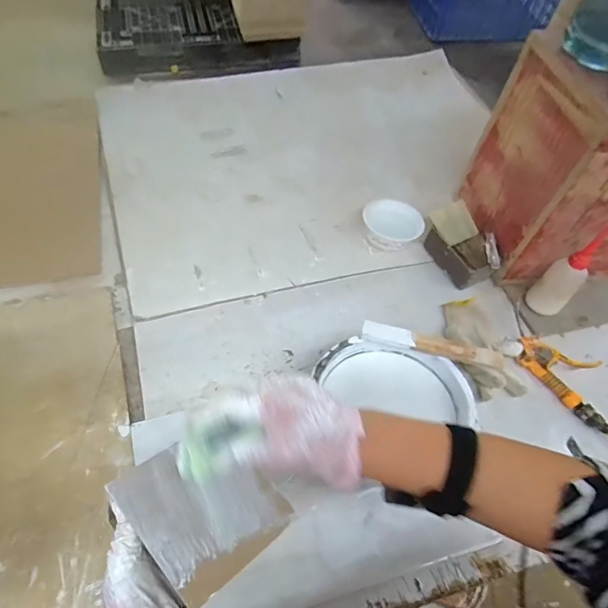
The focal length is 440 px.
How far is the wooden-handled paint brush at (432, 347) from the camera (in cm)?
63.0
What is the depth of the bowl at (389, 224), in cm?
84.4
